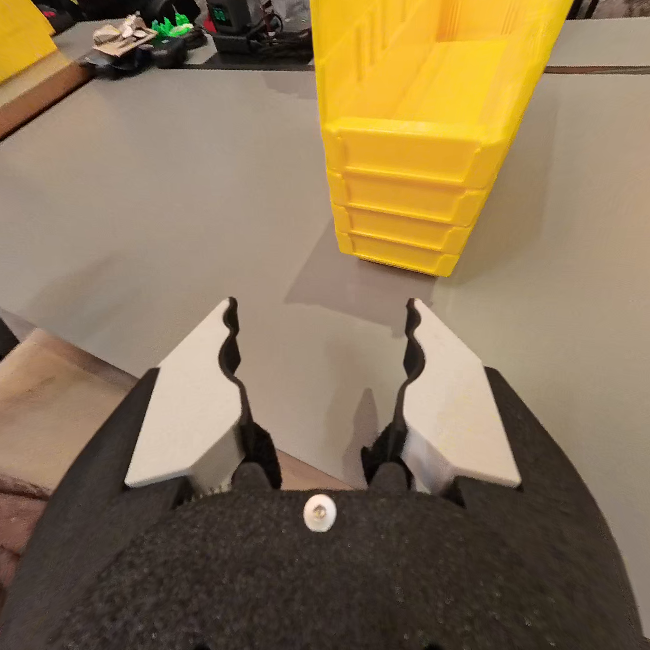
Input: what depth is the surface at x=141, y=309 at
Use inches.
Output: 11
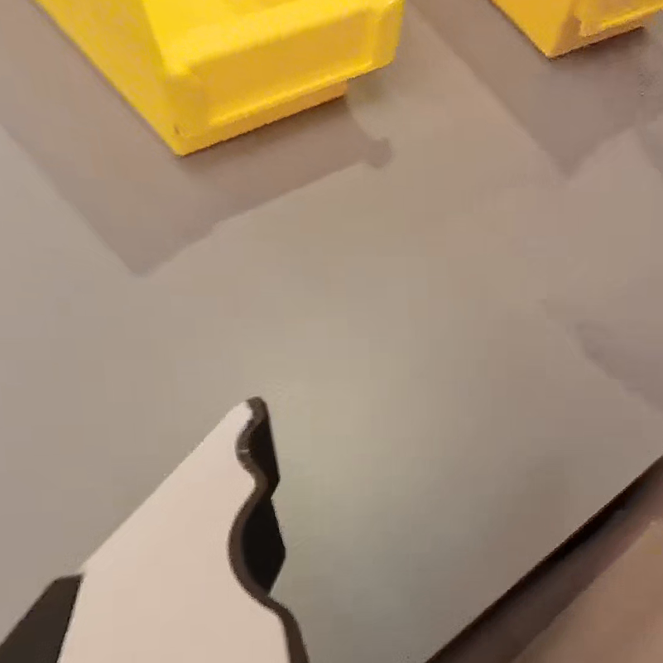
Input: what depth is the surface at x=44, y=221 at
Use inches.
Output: 11
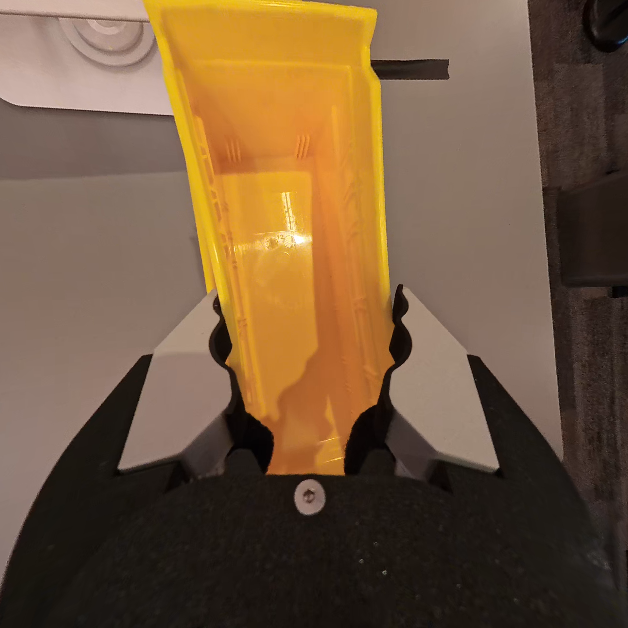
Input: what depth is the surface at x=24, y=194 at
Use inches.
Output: 10
